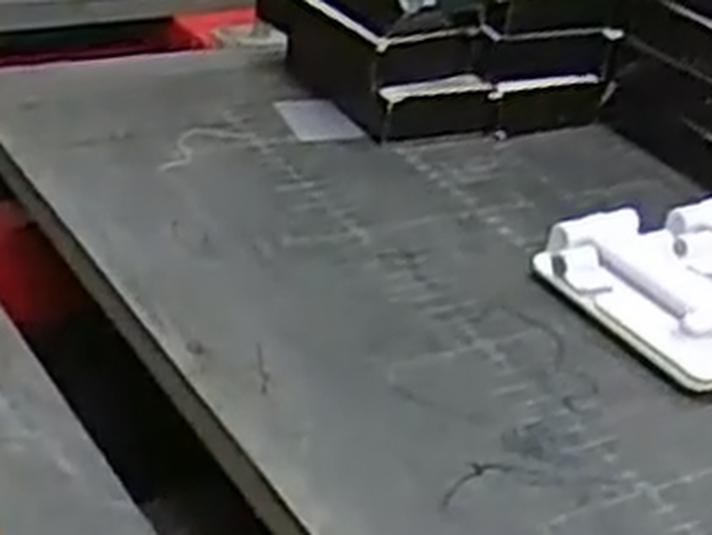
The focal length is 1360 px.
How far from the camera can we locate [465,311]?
58.7 centimetres

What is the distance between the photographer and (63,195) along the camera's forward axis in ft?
2.02

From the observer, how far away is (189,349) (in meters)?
0.53

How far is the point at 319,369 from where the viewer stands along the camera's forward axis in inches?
20.95

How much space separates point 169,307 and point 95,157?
0.13 meters

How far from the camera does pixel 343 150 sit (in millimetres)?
704

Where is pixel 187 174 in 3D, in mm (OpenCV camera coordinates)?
(-82, -45, 654)

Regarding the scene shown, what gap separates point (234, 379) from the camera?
0.52 m

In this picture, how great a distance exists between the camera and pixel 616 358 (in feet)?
1.86

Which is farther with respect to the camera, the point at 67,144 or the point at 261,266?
the point at 67,144

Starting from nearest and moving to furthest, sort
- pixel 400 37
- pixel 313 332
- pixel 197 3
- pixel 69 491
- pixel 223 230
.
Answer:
pixel 69 491 → pixel 313 332 → pixel 223 230 → pixel 400 37 → pixel 197 3

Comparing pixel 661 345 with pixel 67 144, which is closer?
pixel 661 345

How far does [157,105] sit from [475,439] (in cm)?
29.2

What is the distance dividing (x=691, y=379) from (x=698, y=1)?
0.837ft

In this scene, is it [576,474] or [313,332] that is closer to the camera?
[576,474]

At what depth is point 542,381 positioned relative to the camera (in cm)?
54.8

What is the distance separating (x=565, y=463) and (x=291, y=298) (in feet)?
0.45

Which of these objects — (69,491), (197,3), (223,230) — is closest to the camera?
(69,491)

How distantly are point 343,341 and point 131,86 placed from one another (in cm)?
25.1

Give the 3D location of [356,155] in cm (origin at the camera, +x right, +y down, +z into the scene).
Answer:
(0.0, -5.8, 70.2)

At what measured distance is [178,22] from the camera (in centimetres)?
88.6

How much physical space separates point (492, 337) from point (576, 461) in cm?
8.0

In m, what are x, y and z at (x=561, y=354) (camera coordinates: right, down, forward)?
(0.084, 0.036, 0.567)
